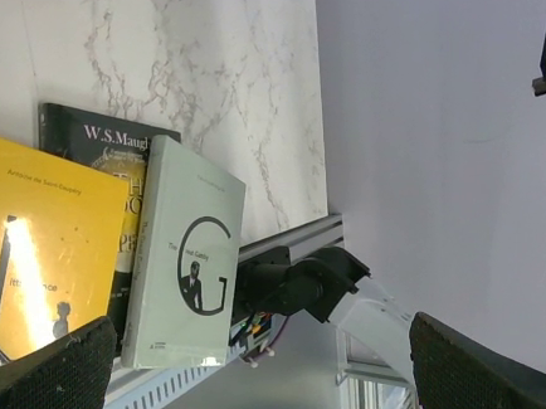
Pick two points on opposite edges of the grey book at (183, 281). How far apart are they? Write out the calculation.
Actual size ≈ 21.2 cm
Edges: (172, 366), (201, 157)
Size in the image = √((201 - 172)² + (366 - 157)²) = 211 px
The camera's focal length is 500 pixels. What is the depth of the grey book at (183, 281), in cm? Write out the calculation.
Distance = focal length × actual size / size in the image = 500 × 21.2 / 211 = 50.2 cm
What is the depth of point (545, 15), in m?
0.65
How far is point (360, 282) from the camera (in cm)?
55.5
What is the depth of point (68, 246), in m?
0.38
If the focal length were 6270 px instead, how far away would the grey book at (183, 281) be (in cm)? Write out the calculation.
Distance = focal length × actual size / size in the image = 6270 × 21.2 / 211 = 630.0 cm
